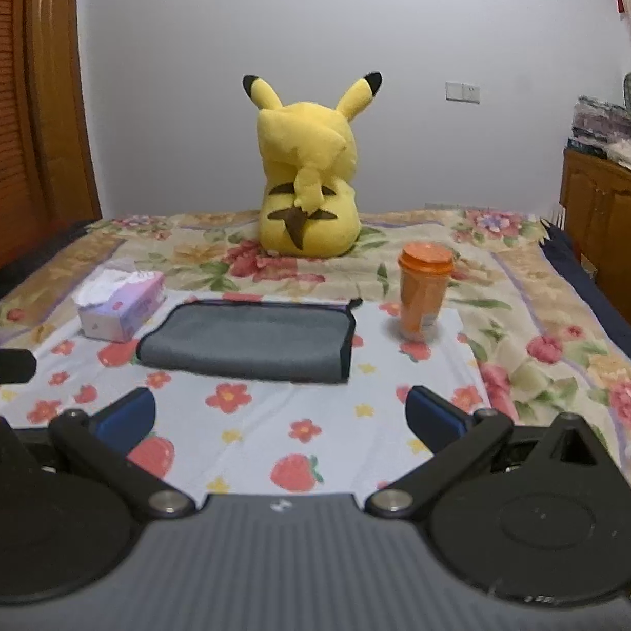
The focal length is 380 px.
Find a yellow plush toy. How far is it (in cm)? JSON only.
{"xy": [307, 148], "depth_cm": 74.1}
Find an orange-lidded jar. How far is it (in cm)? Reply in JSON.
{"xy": [427, 263], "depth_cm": 48.5}
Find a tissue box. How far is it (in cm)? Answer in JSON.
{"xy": [114, 319], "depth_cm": 55.0}
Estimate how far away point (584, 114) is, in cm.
120.7
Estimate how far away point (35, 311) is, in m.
0.676
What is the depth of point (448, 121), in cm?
152.7
